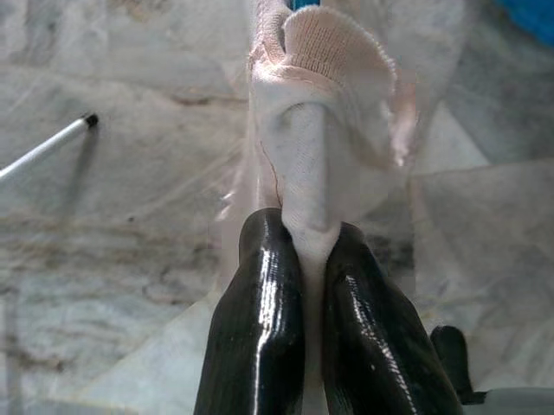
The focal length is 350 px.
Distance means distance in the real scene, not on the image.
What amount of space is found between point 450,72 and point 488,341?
23.98 inches

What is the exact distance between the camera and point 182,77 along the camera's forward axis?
768mm

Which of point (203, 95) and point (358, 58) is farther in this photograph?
point (203, 95)

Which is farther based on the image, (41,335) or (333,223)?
(41,335)

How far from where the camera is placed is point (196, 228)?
68.7 cm

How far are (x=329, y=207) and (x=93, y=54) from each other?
2.945ft

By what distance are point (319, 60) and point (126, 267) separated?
0.688 meters

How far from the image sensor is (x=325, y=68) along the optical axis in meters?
0.069

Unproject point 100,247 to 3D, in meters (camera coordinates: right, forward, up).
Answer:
(-0.350, 0.675, -0.080)

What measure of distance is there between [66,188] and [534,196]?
3.350 ft

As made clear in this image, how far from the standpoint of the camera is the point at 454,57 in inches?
32.82

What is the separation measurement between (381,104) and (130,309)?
69.1 centimetres

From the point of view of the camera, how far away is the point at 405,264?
2.275 ft

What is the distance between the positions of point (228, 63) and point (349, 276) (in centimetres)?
80.1

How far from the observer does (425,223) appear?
2.351 feet

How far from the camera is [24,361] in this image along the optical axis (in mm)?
631

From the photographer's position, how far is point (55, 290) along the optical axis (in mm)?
657

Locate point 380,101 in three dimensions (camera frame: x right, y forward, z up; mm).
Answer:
(21, 73, 22)

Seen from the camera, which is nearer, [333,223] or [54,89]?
[333,223]

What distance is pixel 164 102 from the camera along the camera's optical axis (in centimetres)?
75.1

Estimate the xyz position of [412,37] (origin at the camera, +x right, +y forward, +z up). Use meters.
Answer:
(0.322, 0.830, 0.409)
